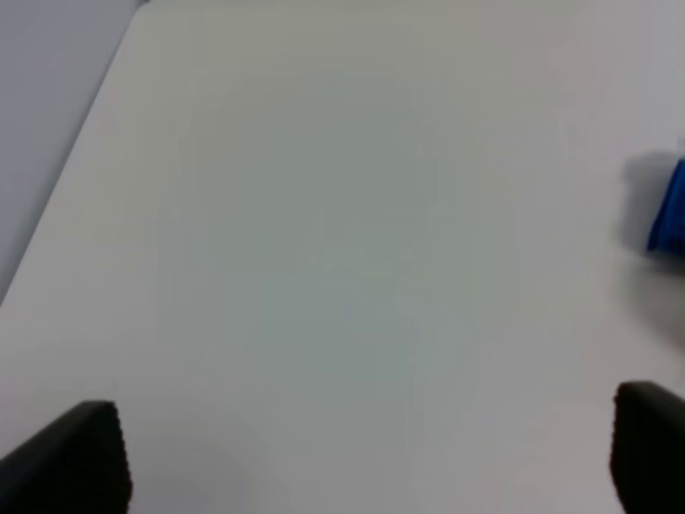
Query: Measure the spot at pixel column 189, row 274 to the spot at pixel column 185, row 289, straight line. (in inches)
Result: The distance is about 0.5 inches.
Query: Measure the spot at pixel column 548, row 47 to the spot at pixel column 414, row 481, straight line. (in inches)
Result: The distance is about 15.8 inches.
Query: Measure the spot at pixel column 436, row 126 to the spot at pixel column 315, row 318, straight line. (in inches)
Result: The distance is about 7.8 inches.
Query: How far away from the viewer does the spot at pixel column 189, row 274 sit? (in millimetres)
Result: The spot at pixel column 189, row 274 sits about 452 millimetres away.
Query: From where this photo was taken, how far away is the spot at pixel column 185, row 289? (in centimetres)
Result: It's about 44.4 centimetres away.
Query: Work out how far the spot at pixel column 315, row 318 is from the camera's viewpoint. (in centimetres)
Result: The depth is 42.4 centimetres.
